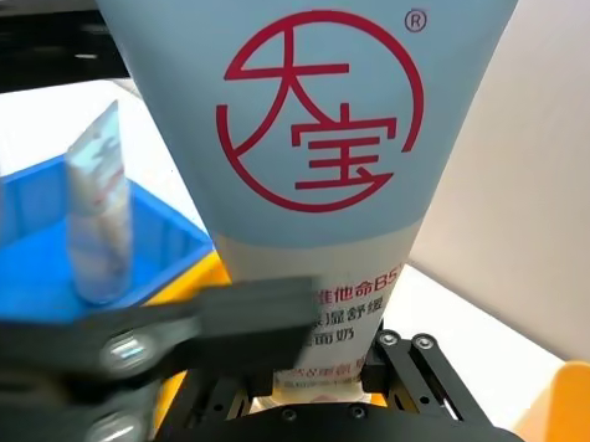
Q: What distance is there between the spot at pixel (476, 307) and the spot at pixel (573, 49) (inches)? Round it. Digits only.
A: 11
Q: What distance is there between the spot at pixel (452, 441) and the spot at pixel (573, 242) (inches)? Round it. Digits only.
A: 14
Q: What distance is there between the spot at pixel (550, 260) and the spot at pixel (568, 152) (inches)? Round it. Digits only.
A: 4
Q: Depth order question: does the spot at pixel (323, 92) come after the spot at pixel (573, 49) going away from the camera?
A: nope
